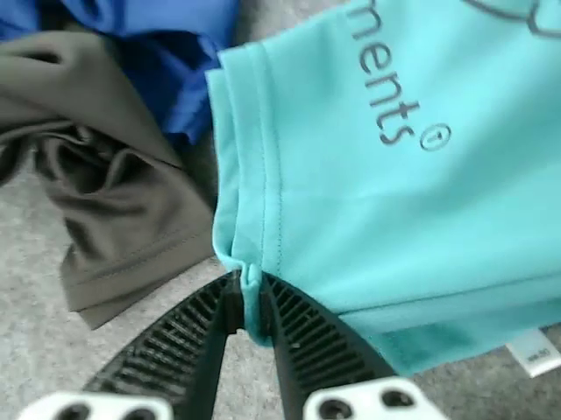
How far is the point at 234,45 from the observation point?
184 millimetres

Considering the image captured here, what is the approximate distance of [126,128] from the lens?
153mm

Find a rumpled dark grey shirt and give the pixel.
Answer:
[114,201]

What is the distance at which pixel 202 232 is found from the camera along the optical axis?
0.19 m

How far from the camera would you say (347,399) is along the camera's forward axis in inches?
2.85

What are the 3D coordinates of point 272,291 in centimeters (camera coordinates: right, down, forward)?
(0.0, 2.5, 11.8)

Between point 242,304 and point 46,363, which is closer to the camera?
point 242,304

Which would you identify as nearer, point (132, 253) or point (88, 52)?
point (88, 52)

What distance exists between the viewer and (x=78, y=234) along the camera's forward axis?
19.7 centimetres

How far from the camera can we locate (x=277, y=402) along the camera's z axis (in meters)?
0.20

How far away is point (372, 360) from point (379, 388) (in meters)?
0.01

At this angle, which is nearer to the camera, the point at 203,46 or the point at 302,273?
the point at 302,273

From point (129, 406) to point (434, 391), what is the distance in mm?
153

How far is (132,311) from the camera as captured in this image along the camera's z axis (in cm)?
21.1

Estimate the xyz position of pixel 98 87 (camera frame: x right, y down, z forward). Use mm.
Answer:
(-60, -42, 139)

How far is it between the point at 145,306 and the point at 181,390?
0.14 meters

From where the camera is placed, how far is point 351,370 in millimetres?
84

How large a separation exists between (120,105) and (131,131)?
0.01 meters
